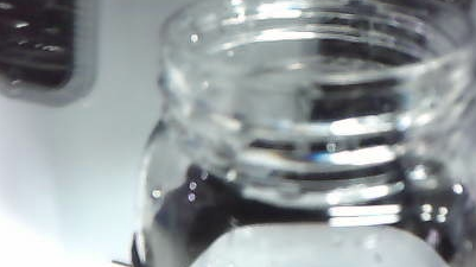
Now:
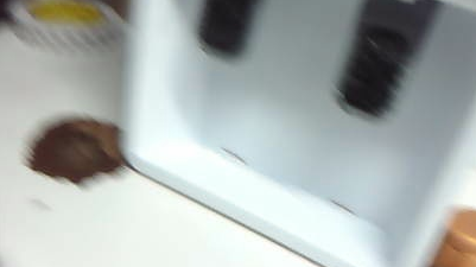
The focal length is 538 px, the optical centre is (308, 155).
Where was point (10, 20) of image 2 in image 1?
out of view
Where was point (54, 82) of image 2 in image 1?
out of view
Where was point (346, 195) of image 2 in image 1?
out of view
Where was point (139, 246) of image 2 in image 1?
out of view
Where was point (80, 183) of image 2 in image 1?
out of view
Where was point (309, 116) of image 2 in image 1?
hidden
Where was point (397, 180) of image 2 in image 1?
out of view
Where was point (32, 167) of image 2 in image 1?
out of view
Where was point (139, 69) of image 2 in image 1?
out of view
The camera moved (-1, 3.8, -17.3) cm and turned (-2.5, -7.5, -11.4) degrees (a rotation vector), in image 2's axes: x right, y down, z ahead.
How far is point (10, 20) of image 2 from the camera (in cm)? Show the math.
In image 1: out of view, so can't triangulate
Depth ≈ 62.3 cm
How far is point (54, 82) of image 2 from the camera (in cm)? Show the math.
In image 1: out of view, so can't triangulate
Depth ≈ 53.8 cm
